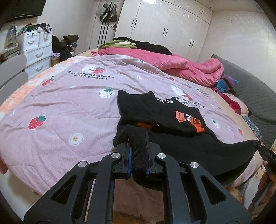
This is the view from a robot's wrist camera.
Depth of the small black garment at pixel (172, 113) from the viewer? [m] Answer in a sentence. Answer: From where the picture was taken, the small black garment at pixel (172, 113) is about 0.408 m away.
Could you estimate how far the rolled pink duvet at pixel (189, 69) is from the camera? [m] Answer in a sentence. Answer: In camera coordinates, the rolled pink duvet at pixel (189, 69) has a depth of 1.099 m.
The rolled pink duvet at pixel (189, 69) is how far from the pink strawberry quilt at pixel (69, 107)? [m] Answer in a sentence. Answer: The estimated distance from the rolled pink duvet at pixel (189, 69) to the pink strawberry quilt at pixel (69, 107) is 1.263 m.
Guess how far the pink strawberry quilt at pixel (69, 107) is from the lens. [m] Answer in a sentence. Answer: As far as I can tell, the pink strawberry quilt at pixel (69, 107) is 0.292 m from the camera.
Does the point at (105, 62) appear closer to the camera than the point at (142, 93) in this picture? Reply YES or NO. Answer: NO.
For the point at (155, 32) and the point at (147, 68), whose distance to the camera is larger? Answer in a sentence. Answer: Of the point at (155, 32) and the point at (147, 68), the one with the larger depth is the point at (155, 32).
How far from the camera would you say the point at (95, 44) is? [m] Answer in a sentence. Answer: Looking through the camera, the point at (95, 44) is about 2.642 m away.
